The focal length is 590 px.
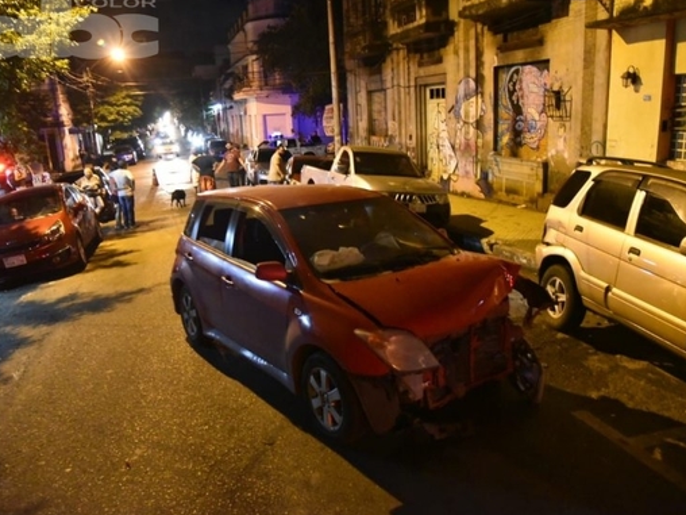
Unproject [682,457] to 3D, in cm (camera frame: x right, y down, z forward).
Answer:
(235, 138, 403)

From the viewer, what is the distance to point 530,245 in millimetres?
10487

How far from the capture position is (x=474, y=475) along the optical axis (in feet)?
12.9

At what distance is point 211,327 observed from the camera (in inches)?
240

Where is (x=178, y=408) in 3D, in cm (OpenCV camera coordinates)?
(-144, 133, 529)

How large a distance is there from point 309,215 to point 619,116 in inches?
351

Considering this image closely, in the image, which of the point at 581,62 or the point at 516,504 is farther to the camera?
the point at 581,62

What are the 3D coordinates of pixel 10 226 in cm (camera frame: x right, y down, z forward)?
(-614, -57, 1123)

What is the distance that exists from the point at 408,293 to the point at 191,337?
3.42 m

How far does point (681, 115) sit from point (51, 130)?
3740 cm

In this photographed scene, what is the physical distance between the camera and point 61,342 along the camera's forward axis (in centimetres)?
741

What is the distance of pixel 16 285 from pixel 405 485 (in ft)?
31.8

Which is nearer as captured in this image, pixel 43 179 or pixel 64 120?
pixel 43 179

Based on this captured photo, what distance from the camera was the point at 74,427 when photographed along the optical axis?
5129 millimetres

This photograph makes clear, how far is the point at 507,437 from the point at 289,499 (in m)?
1.65

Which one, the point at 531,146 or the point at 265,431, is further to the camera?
the point at 531,146

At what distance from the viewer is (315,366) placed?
173 inches

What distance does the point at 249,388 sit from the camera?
557 centimetres

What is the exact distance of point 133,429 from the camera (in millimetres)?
5007

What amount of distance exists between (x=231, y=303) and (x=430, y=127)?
1507 centimetres

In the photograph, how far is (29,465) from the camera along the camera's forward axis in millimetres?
4590

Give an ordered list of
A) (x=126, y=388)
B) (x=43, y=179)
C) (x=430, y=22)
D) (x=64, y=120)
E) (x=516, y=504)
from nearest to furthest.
(x=516, y=504) → (x=126, y=388) → (x=430, y=22) → (x=43, y=179) → (x=64, y=120)

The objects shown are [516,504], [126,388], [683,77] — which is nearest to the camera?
[516,504]
